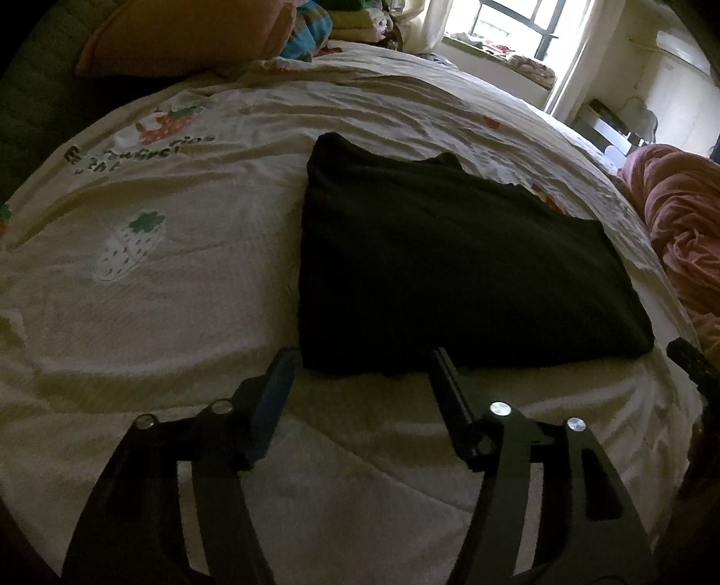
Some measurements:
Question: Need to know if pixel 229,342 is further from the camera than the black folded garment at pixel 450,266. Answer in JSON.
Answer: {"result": false}

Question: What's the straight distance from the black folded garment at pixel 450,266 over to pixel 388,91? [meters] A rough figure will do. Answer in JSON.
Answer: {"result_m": 0.44}

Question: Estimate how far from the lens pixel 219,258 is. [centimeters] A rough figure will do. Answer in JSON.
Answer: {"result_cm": 17}

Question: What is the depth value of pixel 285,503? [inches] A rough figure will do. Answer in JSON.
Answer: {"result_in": 4}

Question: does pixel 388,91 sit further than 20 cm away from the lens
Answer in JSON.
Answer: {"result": true}

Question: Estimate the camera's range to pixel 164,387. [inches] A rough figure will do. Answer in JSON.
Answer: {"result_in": 4}

